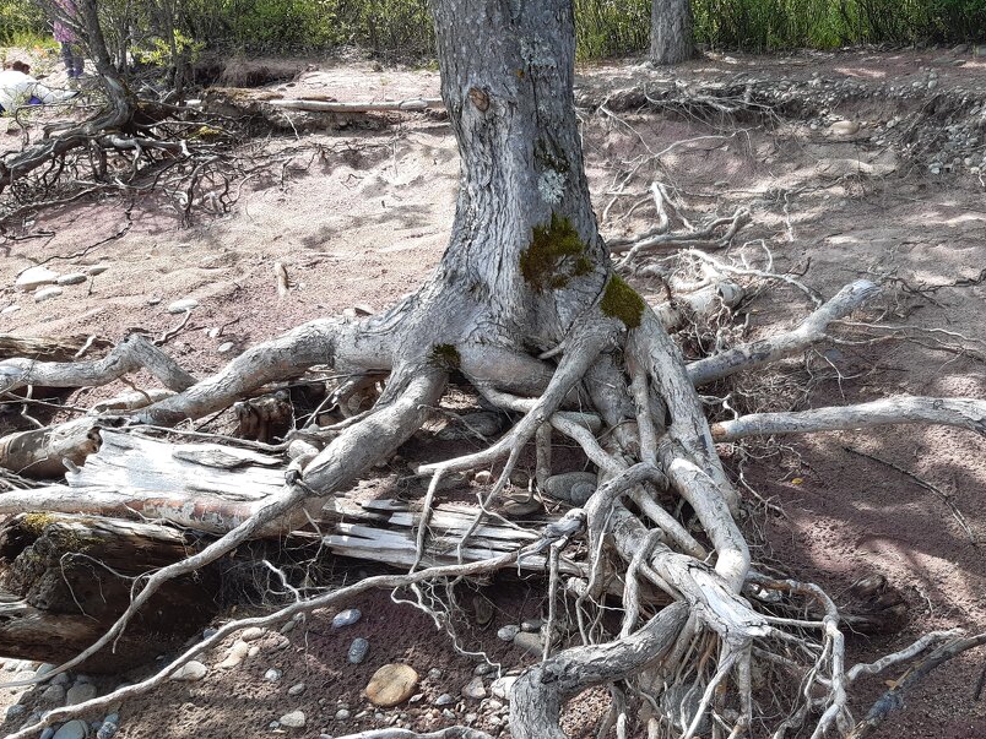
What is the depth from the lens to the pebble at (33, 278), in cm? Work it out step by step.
Opposite edges: (14, 285), (57, 272)
True size across the view ≈ 29.4 cm
Size in the image = √((57 − 14)² + (285 − 272)²) = 45 px
Focal length ≈ 910 px
Depth = focal length × true size / size in the image = 910 × 29.4 / 45 = 594.5 cm
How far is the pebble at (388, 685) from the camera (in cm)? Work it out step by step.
Opposite edges: (366, 686), (417, 686)
True size across the view ≈ 16.0 cm
Size in the image = 417 − 366 = 51 px
Depth = focal length × true size / size in the image = 910 × 16.0 / 51 = 285.5 cm
